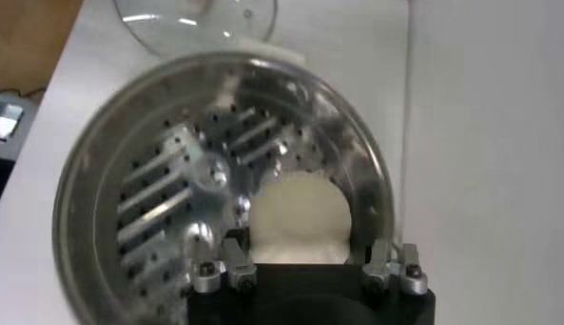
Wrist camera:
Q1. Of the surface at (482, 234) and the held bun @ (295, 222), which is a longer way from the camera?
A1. The surface at (482, 234), by depth.

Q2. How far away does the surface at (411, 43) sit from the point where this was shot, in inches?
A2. 25.6in, roughly.

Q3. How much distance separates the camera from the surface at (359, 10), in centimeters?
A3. It's roughly 63.9cm from the lens.

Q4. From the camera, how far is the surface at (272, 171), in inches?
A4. Approximately 14.3in.

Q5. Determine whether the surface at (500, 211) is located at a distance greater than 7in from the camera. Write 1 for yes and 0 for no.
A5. 1

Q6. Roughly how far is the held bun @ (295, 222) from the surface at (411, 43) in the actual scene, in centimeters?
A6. 58.3cm

